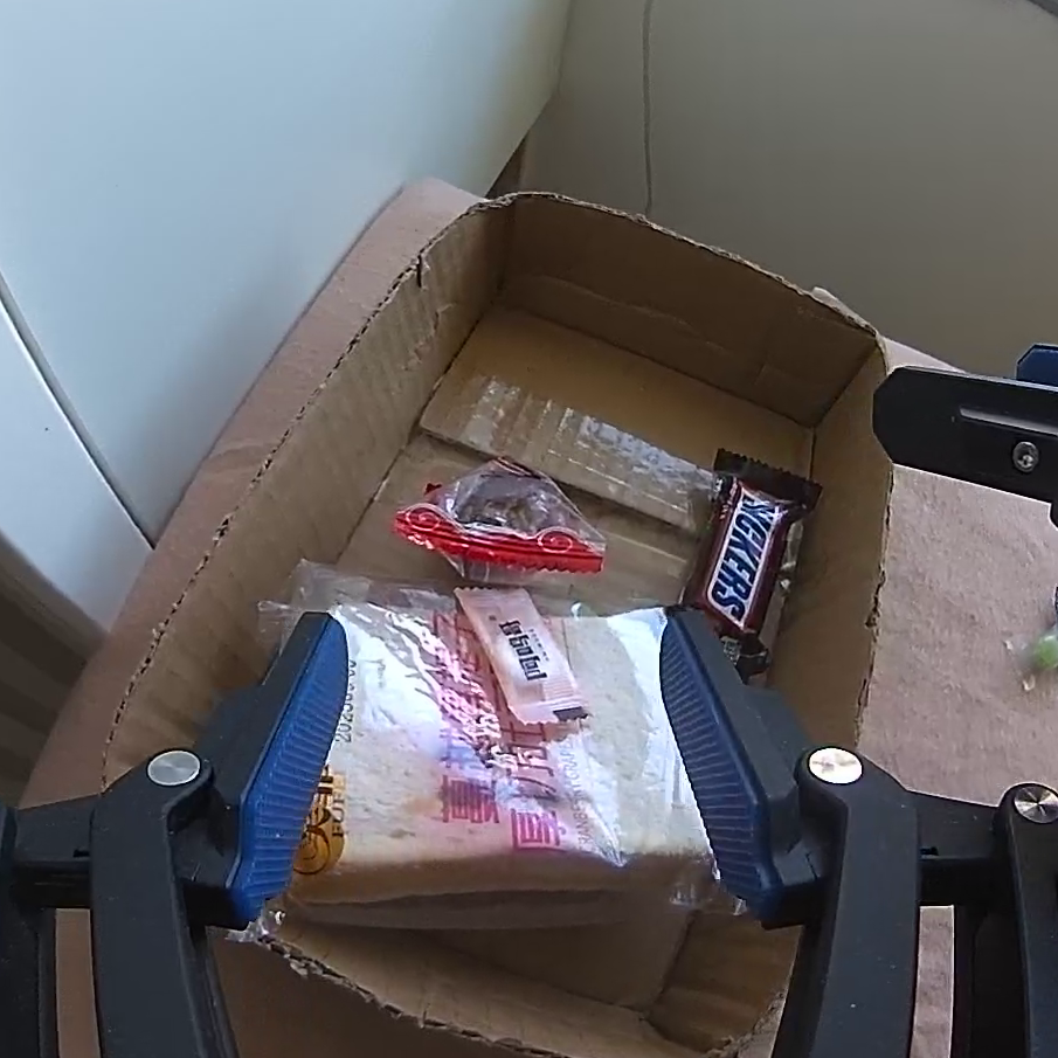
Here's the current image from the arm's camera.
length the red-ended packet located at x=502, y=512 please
5.0 centimetres
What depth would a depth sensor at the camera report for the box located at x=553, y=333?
30.4 centimetres
